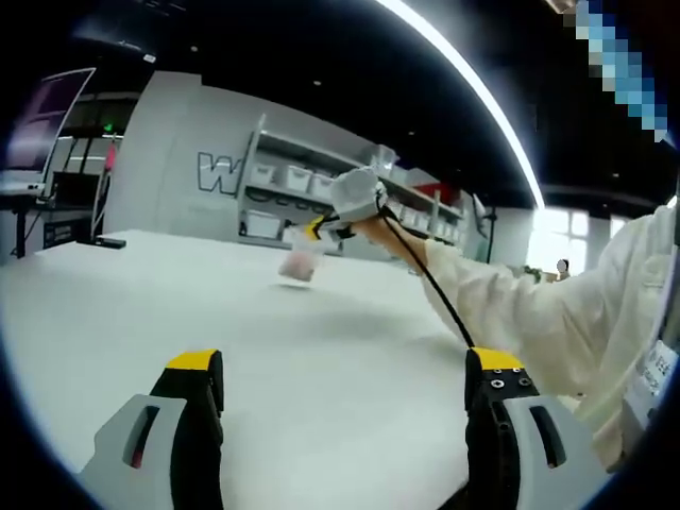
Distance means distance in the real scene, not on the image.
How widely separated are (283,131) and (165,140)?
1621mm

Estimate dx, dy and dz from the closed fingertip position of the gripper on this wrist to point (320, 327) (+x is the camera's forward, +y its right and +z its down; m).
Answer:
(0.177, -0.030, 0.052)

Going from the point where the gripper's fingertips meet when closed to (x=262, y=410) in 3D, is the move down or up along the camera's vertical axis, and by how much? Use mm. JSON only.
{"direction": "down", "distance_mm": 60}

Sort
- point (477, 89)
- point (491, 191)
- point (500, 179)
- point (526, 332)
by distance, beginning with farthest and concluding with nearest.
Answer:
point (491, 191)
point (500, 179)
point (477, 89)
point (526, 332)

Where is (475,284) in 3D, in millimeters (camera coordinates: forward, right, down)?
(273, 182, 42)

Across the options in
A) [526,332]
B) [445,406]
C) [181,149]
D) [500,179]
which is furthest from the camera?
[500,179]

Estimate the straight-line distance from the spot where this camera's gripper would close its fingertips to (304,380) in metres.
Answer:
0.08

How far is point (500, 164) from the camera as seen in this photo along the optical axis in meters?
3.19

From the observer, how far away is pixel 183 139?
6.387 ft

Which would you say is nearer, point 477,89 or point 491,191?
point 477,89

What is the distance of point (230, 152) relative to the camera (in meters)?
2.36

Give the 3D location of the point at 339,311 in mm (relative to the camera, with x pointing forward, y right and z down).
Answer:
(384, -8, 100)

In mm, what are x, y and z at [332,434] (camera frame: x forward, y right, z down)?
(115, -8, 120)

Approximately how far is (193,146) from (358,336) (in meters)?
2.92

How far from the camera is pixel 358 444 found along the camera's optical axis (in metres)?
0.11

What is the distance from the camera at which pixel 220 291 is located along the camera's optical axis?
1.130 ft

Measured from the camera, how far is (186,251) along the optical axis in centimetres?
60.3

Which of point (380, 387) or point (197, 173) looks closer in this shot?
point (380, 387)

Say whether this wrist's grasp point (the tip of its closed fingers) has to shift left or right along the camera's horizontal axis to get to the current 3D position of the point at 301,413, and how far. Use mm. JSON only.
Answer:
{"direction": "left", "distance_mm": 28}

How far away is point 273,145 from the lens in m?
2.30

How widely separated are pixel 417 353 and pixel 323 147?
332.7 centimetres

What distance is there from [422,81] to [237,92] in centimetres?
236.7

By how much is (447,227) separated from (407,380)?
4.31m

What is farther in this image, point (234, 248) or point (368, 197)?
point (234, 248)

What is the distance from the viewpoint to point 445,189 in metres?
4.66

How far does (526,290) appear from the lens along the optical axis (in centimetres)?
21.8

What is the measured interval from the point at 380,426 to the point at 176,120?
318.9 centimetres
